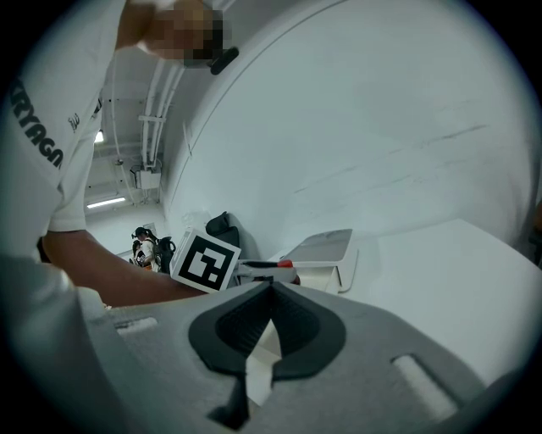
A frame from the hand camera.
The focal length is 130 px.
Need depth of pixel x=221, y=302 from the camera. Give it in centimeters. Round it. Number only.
7
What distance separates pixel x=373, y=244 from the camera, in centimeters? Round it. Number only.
42
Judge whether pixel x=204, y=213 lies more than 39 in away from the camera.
Yes.
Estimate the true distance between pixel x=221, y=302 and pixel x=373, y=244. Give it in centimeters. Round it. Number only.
55
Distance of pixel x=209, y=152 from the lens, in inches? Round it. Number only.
45
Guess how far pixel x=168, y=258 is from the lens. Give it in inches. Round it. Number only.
41
